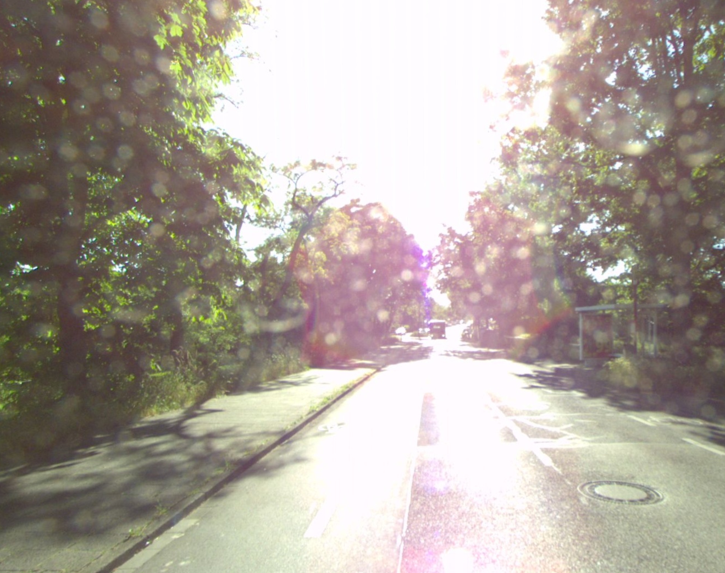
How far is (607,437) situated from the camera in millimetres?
7100

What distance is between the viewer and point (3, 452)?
6547 mm

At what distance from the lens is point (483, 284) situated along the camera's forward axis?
159 feet

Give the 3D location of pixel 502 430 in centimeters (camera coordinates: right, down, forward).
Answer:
(236, 239, 790)

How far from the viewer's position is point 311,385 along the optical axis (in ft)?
49.8

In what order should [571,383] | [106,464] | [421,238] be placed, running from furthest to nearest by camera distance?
1. [421,238]
2. [571,383]
3. [106,464]

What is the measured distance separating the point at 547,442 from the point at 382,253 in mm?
36657

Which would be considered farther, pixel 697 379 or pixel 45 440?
pixel 697 379

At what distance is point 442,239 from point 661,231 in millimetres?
32782

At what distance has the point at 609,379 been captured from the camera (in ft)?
43.8

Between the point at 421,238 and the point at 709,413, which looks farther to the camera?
the point at 421,238

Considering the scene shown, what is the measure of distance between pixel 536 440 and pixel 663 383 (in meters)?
6.27

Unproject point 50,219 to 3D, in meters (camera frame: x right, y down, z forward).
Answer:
(-4.45, -0.92, 8.17)

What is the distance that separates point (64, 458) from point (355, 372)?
535 inches

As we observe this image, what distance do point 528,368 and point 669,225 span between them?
808 cm

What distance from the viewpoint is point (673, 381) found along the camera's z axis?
1109cm

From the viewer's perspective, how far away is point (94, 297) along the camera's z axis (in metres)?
12.4

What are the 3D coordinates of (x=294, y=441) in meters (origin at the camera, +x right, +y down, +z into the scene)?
(-1.03, 2.49, 8.01)

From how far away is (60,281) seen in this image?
32.8ft

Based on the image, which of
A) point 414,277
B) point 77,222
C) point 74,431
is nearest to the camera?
point 74,431

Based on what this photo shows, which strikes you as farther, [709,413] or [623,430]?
[709,413]

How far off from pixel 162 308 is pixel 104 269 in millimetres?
2031

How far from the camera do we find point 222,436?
816cm
